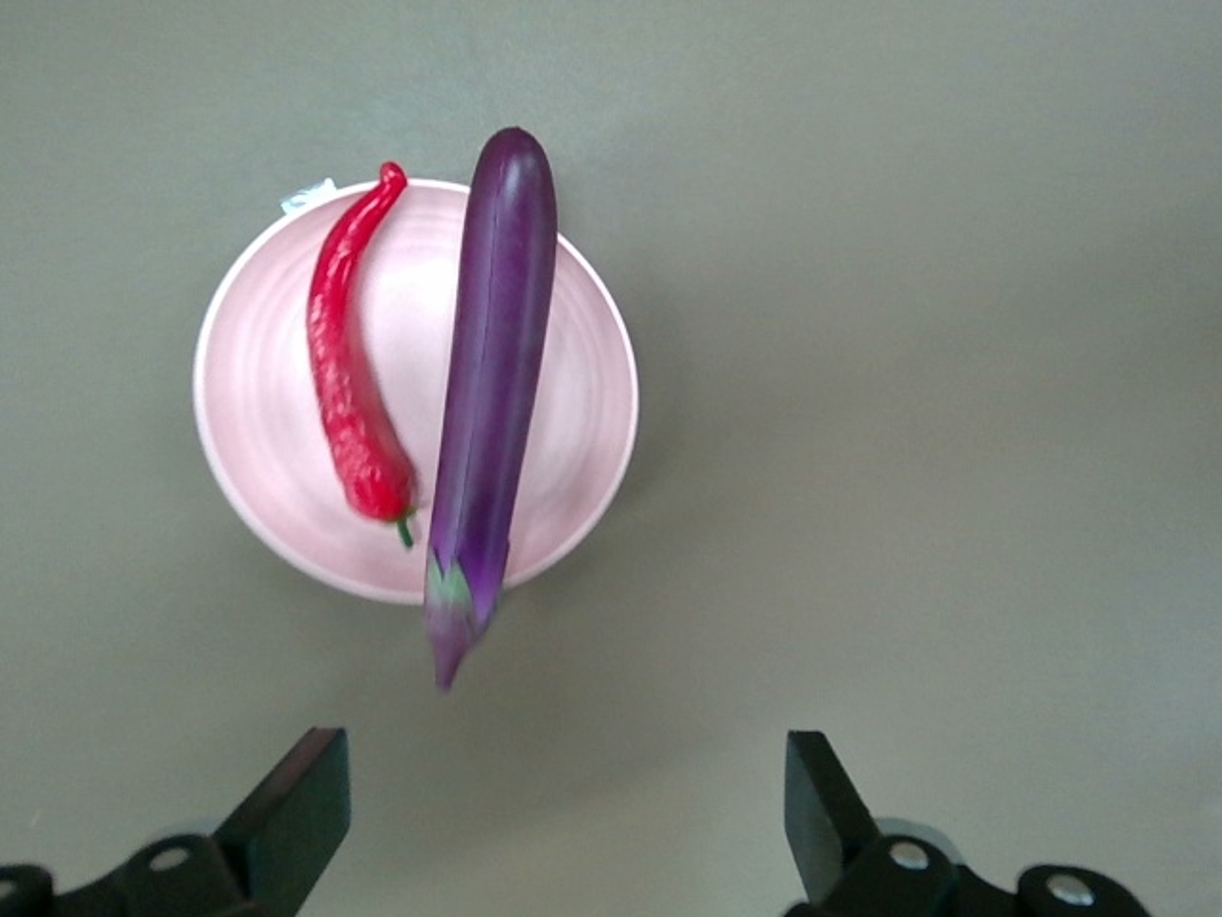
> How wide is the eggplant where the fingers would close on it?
3.7 cm.
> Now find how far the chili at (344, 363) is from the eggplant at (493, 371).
7.1 cm.
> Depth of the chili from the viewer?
32.4 cm.
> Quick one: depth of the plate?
33.9 cm.
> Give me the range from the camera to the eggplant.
30.6 cm.
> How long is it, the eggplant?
23.6 cm.
